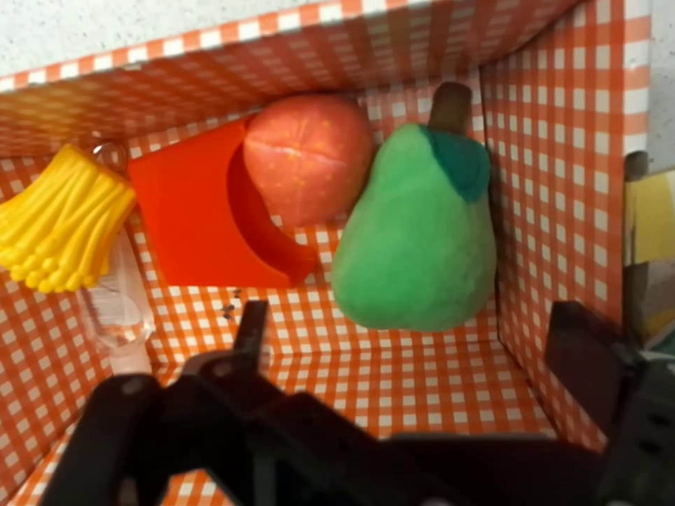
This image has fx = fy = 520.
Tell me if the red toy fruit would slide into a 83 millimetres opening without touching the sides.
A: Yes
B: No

A

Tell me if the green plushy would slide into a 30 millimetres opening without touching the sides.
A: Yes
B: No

B

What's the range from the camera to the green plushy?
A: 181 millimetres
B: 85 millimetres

A

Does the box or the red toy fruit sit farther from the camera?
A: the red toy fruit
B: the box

A

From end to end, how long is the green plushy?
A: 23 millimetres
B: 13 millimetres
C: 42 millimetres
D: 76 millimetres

D

